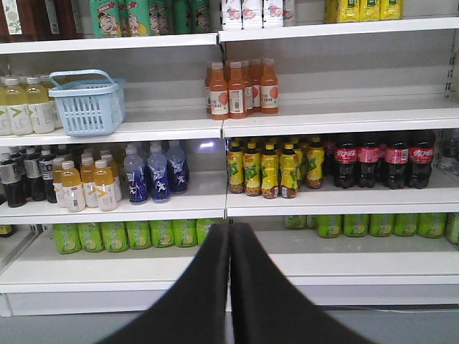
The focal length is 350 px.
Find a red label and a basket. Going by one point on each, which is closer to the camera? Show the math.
Red label: pixel (421, 155), depth ≈ 127.5 cm
Basket: pixel (91, 110), depth ≈ 111.3 cm
Comparison: 111.3 < 127.5
Answer: basket
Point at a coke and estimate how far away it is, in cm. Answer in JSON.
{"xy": [345, 145], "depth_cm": 131.3}
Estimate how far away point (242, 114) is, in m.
1.268
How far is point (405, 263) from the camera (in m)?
1.326
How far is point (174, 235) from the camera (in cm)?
149.6
